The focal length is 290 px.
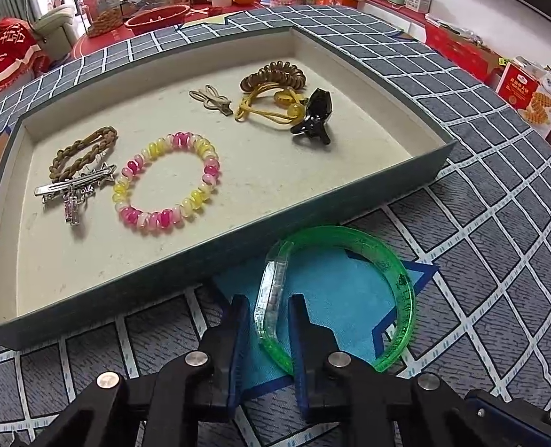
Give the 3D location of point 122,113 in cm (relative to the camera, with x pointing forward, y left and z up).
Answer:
(21.2, 13.1, 9.5)

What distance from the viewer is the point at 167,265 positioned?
0.350 ft

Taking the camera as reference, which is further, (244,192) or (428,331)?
(244,192)

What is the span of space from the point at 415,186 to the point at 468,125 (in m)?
0.129

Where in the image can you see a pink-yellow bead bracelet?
(167,190)

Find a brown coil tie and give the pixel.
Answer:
(273,77)

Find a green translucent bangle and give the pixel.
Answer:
[400, 279]

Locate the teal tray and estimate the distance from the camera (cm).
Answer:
(219,246), 11.4 cm

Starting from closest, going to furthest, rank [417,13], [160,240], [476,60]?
[160,240] → [476,60] → [417,13]

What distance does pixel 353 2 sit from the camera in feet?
5.464

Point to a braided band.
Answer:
(82,152)

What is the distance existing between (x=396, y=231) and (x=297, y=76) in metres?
0.154

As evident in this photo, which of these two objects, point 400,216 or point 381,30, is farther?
point 381,30

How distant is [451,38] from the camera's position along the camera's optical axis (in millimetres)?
1076

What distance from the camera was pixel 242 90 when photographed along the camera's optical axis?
0.740 ft

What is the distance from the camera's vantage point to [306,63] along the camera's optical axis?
25.9 cm

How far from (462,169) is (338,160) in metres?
0.101

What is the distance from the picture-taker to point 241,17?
375mm

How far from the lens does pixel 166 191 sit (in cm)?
16.0

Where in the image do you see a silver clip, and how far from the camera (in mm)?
(75, 190), 156 mm

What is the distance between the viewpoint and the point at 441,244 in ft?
0.485

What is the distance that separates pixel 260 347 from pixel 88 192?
14.3cm

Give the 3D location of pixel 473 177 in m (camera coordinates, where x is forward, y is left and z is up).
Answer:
(0.180, -0.149, 0.035)
